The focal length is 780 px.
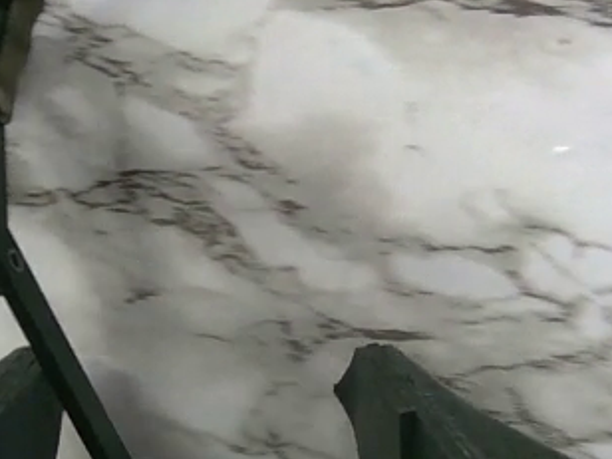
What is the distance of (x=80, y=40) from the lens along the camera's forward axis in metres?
0.173

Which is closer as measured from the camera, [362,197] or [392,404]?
[392,404]

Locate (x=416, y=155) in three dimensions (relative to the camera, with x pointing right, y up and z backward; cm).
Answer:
(2.2, 1.5, -15.9)

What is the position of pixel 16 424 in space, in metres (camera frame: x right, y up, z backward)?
(-0.044, -0.030, -0.114)

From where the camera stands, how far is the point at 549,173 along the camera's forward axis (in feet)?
0.511

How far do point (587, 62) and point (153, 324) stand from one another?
0.101 meters

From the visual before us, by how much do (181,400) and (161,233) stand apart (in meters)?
0.035

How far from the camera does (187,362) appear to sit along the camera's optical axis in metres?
0.158

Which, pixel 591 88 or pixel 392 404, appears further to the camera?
pixel 591 88

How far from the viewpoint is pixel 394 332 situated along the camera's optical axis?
0.154m

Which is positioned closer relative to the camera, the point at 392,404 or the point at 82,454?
the point at 392,404

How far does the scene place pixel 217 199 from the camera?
0.163 meters

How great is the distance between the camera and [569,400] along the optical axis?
0.149 meters

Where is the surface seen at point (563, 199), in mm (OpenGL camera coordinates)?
(49, 6, -155)

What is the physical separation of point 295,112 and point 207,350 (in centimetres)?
5.2

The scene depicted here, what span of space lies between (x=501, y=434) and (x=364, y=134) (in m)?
0.078

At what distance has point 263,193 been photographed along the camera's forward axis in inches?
6.38

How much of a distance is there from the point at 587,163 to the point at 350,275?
0.050m

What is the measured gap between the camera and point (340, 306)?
0.156m

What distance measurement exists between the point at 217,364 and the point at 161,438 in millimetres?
19

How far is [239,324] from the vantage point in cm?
15.8
